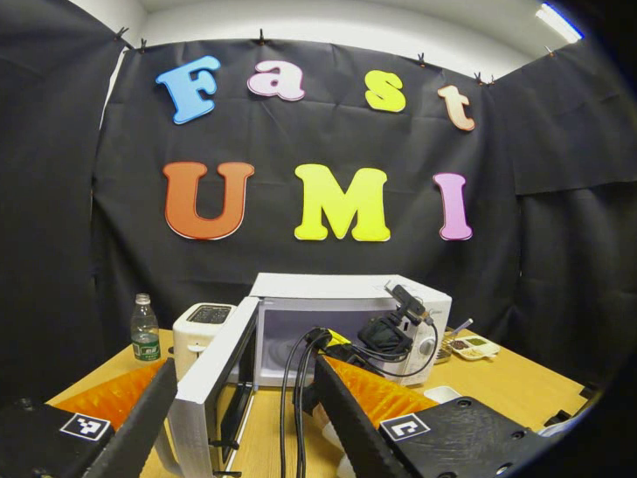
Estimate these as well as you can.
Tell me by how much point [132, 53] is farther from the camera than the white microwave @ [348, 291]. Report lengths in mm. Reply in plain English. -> Just about 185 mm.
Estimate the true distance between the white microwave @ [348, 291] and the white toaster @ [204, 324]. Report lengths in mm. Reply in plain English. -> About 283 mm apart.
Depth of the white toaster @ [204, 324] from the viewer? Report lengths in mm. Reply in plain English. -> I'd estimate 464 mm.
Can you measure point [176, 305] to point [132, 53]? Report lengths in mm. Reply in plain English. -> 1176 mm
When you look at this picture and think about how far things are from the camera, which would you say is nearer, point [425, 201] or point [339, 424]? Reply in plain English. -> I'd say point [339, 424].
